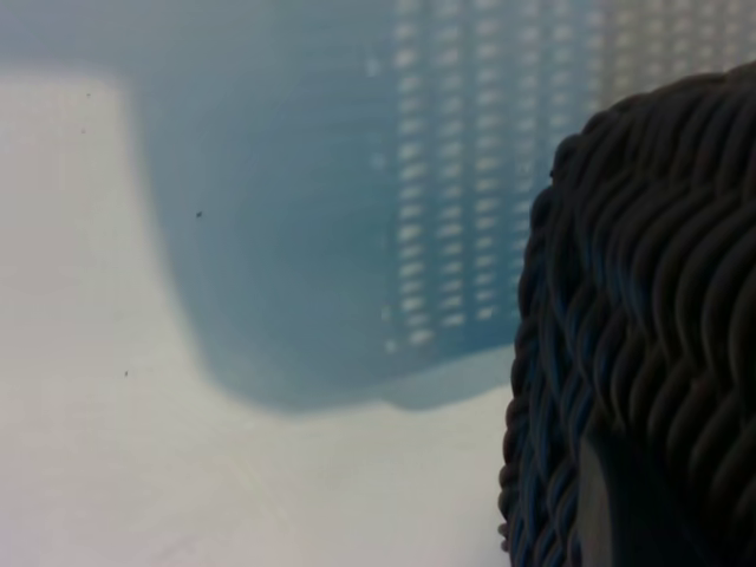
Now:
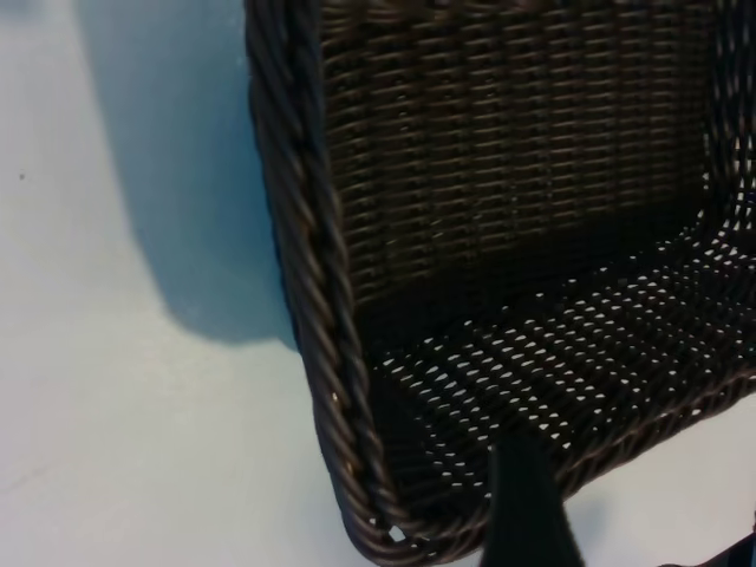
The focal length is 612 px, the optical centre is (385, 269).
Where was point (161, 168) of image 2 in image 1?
[295, 215]
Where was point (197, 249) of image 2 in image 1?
[329, 306]
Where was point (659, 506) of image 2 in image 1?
out of view
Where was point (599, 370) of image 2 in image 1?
out of view
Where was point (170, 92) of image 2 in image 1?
[313, 124]
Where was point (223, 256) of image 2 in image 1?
[358, 312]
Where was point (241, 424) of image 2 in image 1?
[361, 489]
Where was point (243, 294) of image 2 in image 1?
[376, 353]
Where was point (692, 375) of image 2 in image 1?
out of view
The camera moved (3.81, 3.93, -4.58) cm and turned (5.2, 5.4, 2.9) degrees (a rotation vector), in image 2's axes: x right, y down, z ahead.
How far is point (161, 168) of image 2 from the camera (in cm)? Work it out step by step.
Same point in image 1: (295, 215)
Lens distortion: small
Without the rotation = (295, 215) rotated by (-5.2, -5.4, -2.9) degrees = (234, 276)
Shift in y = 276 − 168 = 108 px
Pixels from centre = 276 − 269 = 7 px
Depth = (focal length × move down − pixels from centre × move ahead) ÷ shift = (612 × 3.93 − 7 × (-4.58)) ÷ 108 = (2405.16 − (-32.06)) ÷ 108 = 2437.22 ÷ 108 = 22.6 cm
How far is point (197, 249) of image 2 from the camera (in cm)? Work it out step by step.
Same point in image 1: (329, 306)
Lens distortion: small
Without the rotation = (329, 306) rotated by (-5.2, -5.4, -2.9) degrees = (273, 367)
Shift in y = 367 − 249 = 118 px
Pixels from centre = 367 − 269 = 98 px
Depth = (focal length × move down − pixels from centre × move ahead) ÷ shift = (612 × 3.93 − 98 × (-4.58)) ÷ 118 = (2405.16 − (-448.84)) ÷ 118 = 2854 ÷ 118 = 24.2 cm
